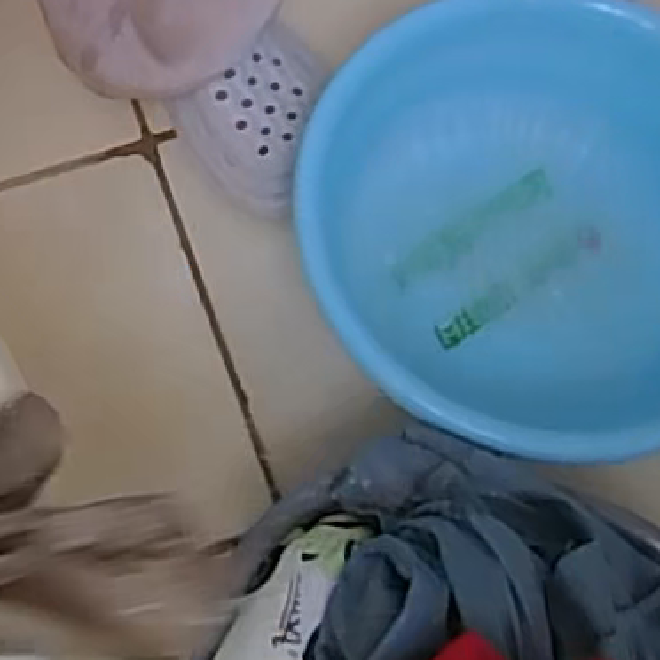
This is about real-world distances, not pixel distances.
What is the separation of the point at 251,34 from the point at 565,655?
452mm

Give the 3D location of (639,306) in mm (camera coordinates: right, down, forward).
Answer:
(202, -16, 729)

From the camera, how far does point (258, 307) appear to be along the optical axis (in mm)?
774

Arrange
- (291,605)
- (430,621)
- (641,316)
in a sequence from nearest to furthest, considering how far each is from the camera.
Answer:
(430,621), (291,605), (641,316)

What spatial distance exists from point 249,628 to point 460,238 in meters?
0.337

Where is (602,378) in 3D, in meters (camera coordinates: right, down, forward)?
(0.174, 0.031, 0.714)

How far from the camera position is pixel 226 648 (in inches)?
22.32

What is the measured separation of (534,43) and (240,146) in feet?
0.714

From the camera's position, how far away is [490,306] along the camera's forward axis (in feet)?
2.526

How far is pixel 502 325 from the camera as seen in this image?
2.509ft

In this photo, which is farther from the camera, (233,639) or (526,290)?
(526,290)

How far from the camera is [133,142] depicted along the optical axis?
0.783 metres

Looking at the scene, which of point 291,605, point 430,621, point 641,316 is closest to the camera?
point 430,621

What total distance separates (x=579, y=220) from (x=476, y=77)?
12.5cm

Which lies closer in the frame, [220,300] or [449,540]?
[449,540]

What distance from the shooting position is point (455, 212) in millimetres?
780

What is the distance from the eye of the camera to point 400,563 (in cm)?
51.9

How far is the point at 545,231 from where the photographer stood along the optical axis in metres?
0.776

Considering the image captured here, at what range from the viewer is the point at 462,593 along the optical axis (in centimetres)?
49.9

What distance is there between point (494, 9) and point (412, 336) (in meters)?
0.235

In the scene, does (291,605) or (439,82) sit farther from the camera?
(439,82)

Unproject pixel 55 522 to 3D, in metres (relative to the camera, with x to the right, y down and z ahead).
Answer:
(-0.116, 0.082, 0.446)

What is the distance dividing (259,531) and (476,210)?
30.2 cm
